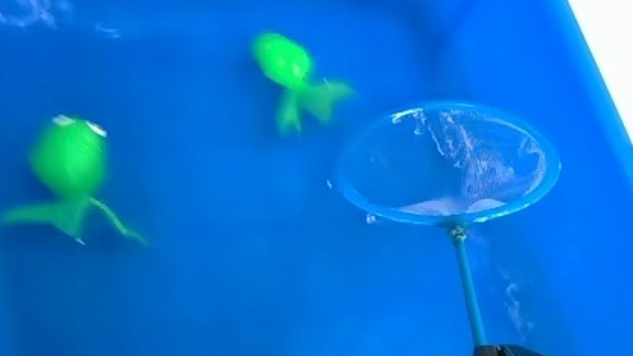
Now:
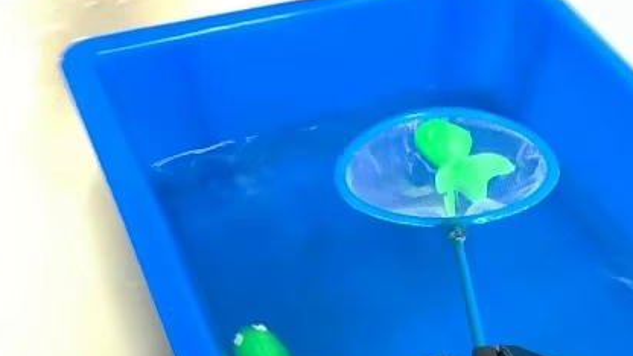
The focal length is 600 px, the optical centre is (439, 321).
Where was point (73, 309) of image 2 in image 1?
out of view
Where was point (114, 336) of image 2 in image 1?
out of view
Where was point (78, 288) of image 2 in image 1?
out of view
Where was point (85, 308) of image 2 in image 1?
out of view
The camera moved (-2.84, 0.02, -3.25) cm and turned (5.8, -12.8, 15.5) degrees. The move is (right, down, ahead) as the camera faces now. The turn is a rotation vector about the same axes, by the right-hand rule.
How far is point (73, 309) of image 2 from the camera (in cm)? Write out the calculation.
In image 1: out of view, so can't triangulate
Depth by eye ≈ 22.6 cm
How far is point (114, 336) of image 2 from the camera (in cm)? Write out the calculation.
In image 1: out of view, so can't triangulate
Depth by eye ≈ 22.0 cm
